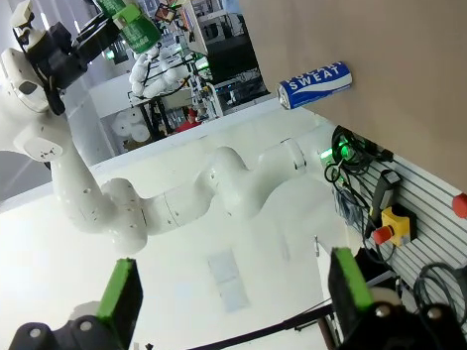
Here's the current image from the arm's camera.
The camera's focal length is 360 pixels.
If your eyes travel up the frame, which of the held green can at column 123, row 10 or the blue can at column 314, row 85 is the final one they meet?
The held green can

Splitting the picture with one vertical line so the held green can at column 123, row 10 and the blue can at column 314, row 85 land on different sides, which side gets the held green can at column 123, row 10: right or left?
Left

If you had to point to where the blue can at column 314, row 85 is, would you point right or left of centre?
Right

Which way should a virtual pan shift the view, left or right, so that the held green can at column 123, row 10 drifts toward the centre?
Left

